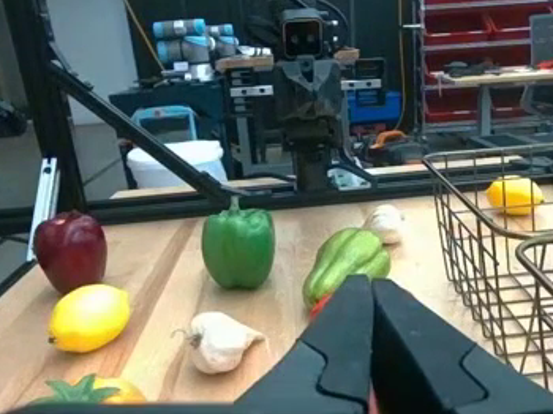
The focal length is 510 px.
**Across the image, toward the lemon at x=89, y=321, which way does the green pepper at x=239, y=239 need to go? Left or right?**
left

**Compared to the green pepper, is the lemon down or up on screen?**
down

